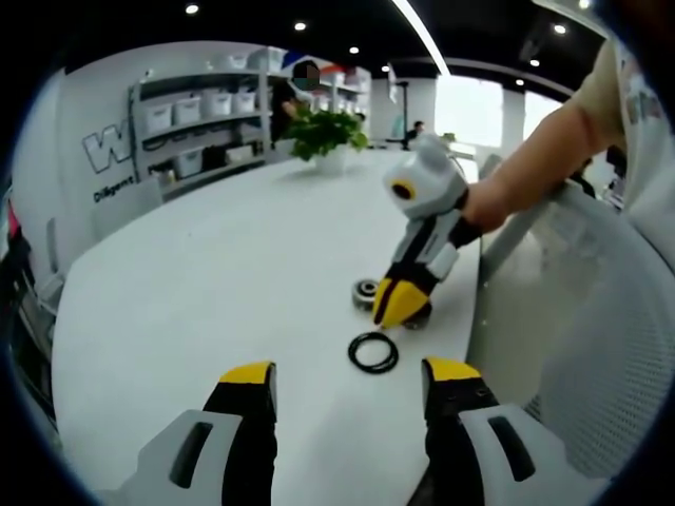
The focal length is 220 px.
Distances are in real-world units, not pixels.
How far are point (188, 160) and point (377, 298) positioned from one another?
2.388 m

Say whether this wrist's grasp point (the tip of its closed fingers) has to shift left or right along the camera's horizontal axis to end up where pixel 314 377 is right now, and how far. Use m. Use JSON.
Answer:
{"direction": "left", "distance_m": 0.032}

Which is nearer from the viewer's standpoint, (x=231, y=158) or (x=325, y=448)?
(x=325, y=448)

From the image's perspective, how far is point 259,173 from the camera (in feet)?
3.514

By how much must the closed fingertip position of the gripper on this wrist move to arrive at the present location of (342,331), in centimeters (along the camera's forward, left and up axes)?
(11.8, 0.7, -1.9)

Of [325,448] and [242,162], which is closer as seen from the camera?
[325,448]

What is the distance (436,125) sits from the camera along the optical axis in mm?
4138

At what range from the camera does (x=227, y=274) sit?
12.81 inches

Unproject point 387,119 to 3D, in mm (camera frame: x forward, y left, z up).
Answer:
(4346, -968, 3193)

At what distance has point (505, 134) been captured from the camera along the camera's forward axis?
3.392 meters

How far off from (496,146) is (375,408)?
545.4 centimetres

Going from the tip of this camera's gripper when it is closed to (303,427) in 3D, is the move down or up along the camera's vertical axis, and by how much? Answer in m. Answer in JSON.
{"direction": "down", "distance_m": 0.080}

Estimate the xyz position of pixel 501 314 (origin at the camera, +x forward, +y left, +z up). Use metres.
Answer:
(0.242, -0.210, -0.074)

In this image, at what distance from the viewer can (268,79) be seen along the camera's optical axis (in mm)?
1917

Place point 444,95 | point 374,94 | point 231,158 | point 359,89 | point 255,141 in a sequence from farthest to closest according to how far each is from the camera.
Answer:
point 374,94 > point 444,95 > point 359,89 > point 255,141 > point 231,158

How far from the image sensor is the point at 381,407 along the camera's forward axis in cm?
16.0

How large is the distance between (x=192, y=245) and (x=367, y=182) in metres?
0.587

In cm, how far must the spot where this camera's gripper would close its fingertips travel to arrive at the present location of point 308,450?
9.8

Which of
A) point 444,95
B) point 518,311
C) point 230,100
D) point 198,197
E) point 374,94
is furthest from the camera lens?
point 374,94

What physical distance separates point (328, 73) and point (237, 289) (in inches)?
157.20

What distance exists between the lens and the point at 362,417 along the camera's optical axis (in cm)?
15.3

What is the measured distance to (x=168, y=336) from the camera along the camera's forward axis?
21.2cm

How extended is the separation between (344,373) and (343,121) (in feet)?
2.844

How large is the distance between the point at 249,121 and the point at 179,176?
1.219 meters

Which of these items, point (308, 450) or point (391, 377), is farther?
point (391, 377)

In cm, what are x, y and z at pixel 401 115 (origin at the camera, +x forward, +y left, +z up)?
(184.0, -55.5, 142.5)

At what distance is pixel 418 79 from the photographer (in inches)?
148.47
